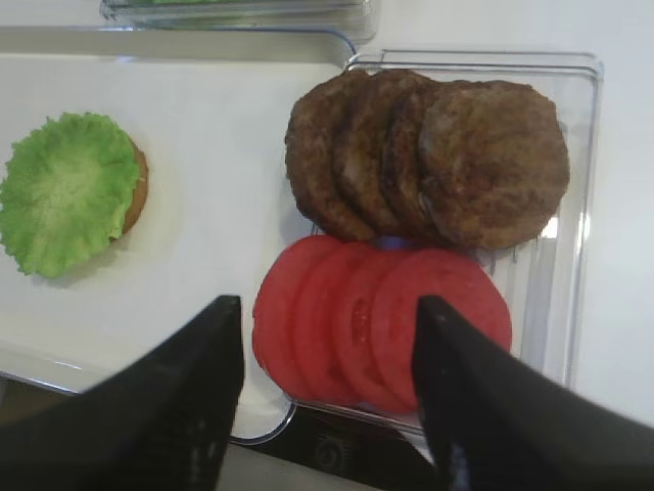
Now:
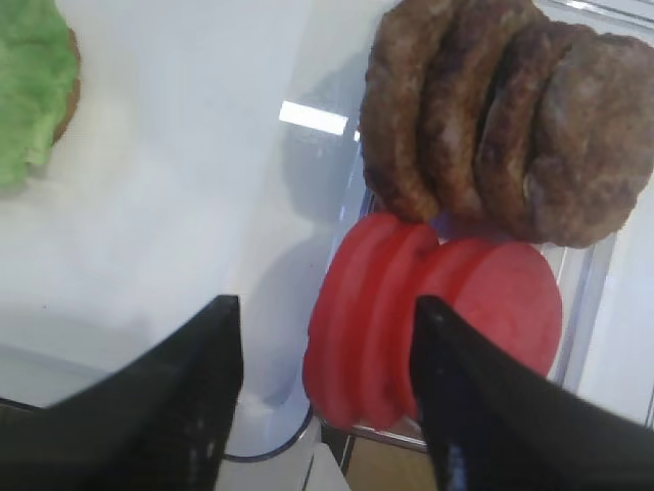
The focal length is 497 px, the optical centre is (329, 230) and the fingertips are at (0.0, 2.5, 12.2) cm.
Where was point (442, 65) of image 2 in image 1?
[340, 126]
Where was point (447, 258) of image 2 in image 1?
[373, 264]
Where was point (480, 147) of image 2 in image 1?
[382, 178]
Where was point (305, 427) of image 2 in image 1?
[289, 415]
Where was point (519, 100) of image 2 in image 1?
[396, 139]
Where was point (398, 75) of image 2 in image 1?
[301, 136]
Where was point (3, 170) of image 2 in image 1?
[96, 243]
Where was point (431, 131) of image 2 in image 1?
[337, 170]
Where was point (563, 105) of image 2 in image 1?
[428, 138]
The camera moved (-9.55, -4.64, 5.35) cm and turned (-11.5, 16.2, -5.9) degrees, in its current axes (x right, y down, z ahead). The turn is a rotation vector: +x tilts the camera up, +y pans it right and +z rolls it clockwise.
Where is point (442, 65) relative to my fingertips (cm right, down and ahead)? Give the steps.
In image 1: (340, 126)
Lens distortion: small
Without the rotation = (340, 126) rotated by (11.5, -16.2, 5.9) degrees = (210, 4)
Parallax in x = 210 - 442 = -232 px
Pixels from centre = 210 - 329 = -119 px
Depth = (focal length · move right - pixels from centre · move ahead) / parallax = (497 · (-9.55) - (-119) · 5.35) / (-232) = (-4746.35 - (-636.65)) / (-232) = -4109.7 / (-232) = 17.7 cm
Right of the camera = (x - centre x) · depth / focal length = (442 - 329) · 17.7 / 497 = 4.0 cm
Down from the camera = (y - centre y) · depth / focal length = (65 - 230) · 17.7 / 497 = -5.9 cm
From the fingertips = (right, down, depth) - fingertips = (4.0, -5.9, 17.7) - (0.0, 2.5, 12.2) = (4.0, -8.4, 5.5) cm
Between the fingers? no
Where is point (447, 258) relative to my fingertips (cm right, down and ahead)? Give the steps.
In image 1: (373, 264)
Lens distortion: small
Without the rotation = (373, 264) rotated by (11.5, -16.2, 5.9) degrees = (232, 160)
Parallax in x = 232 - 447 = -215 px
Pixels from centre = 232 - 329 = -97 px
Depth = (focal length · move right - pixels from centre · move ahead) / parallax = (497 · (-9.55) - (-97) · 5.35) / (-215) = (-4746.35 - (-518.95)) / (-215) = -4227.4 / (-215) = 19.7 cm
Right of the camera = (x - centre x) · depth / focal length = (447 - 329) · 19.7 / 497 = 4.7 cm
Down from the camera = (y - centre y) · depth / focal length = (258 - 230) · 19.7 / 497 = 1.1 cm
From the fingertips = (right, down, depth) - fingertips = (4.7, 1.1, 19.7) - (0.0, 2.5, 12.2) = (4.7, -1.4, 7.5) cm
Between the fingers? no
